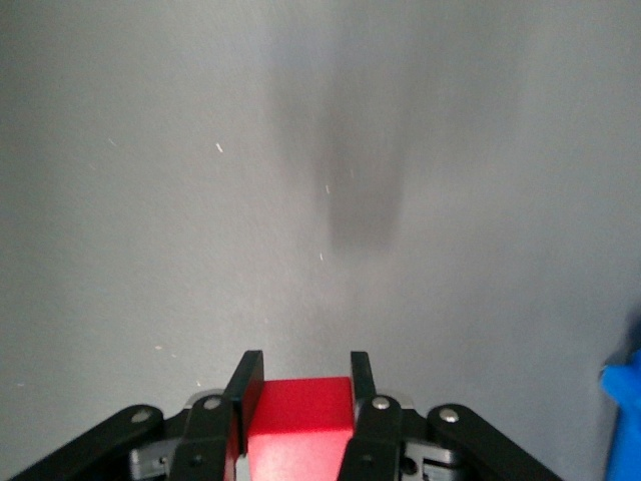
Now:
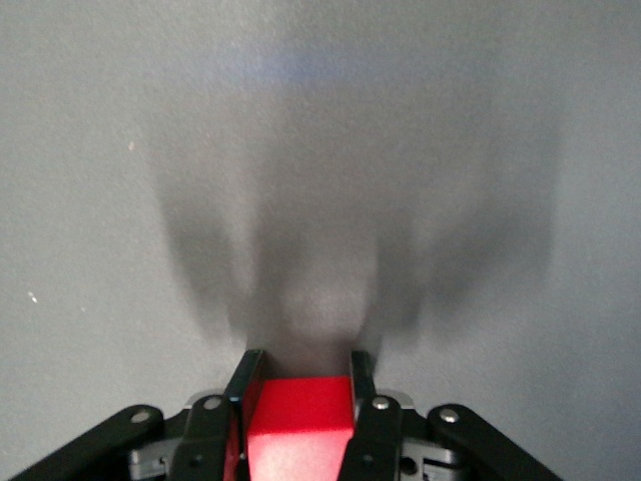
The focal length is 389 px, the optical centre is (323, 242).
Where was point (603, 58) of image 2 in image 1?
[487, 312]
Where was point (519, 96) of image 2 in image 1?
[449, 324]
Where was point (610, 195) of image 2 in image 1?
[488, 367]
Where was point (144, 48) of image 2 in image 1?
[280, 289]
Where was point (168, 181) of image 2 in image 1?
[280, 345]
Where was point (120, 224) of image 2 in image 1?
hidden
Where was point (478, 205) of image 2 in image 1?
[426, 367]
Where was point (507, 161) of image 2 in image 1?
[441, 349]
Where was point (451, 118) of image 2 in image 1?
[417, 330]
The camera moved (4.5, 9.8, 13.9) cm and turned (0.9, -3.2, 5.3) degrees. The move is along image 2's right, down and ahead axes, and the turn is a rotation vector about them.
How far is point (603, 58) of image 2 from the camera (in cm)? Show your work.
Match in image 1: (487, 312)
Lens distortion: small
With the camera's turn undone = (487, 312) rotated by (-0.9, 3.2, -5.3) degrees = (520, 303)
Shift in y = 303 − 58 = 245 px
Pixels from centre = 303 − 242 = 61 px
Depth = (focal length × move down − pixels from centre × move ahead) ÷ shift = (389 × 9.8 − 61 × 13.9) ÷ 245 = (3812.2 − 847.9) ÷ 245 = 2964.3 ÷ 245 = 12.1 cm
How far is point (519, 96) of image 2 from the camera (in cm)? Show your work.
Match in image 1: (449, 324)
Lens distortion: small
With the camera's turn undone = (449, 324) rotated by (-0.9, 3.2, -5.3) degrees = (481, 319)
Shift in y = 319 − 96 = 223 px
Pixels from centre = 319 − 242 = 77 px
Depth = (focal length × move down − pixels from centre × move ahead) ÷ shift = (389 × 9.8 − 77 × 13.9) ÷ 223 = (3812.2 − 1070.3) ÷ 223 = 2741.9 ÷ 223 = 12.3 cm
